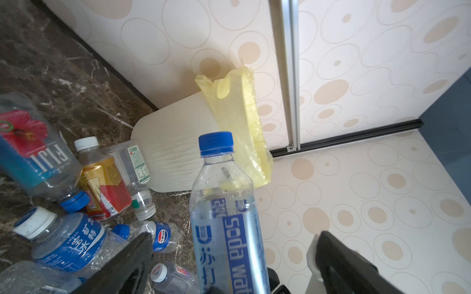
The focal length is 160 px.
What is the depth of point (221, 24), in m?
0.367
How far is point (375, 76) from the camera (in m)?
0.503
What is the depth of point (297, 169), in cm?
82.0
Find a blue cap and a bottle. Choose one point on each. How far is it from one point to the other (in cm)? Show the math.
Blue cap: at (216, 143), depth ≈ 14.4 cm
Bottle: at (229, 254), depth ≈ 12.7 cm
Offset in the image plane ≈ 8.1 cm
Depth offset = 14.4 - 12.7 = 1.7 cm
Total distance = sqrt(offset in the image plane^2 + depth offset^2) = sqrt(8.1^2 + 1.7^2) = 8.3 cm
